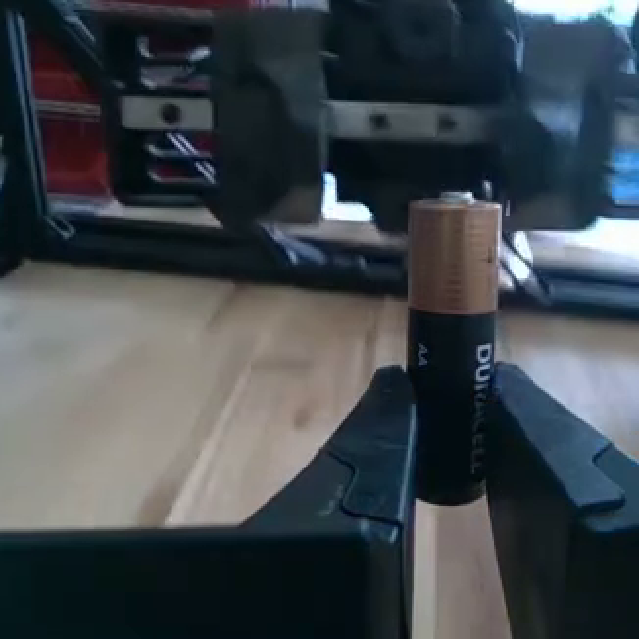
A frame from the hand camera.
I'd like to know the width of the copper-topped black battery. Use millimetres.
It's about 13mm across.
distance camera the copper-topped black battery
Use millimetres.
Roughly 100mm.
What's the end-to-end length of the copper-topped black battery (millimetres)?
49mm.
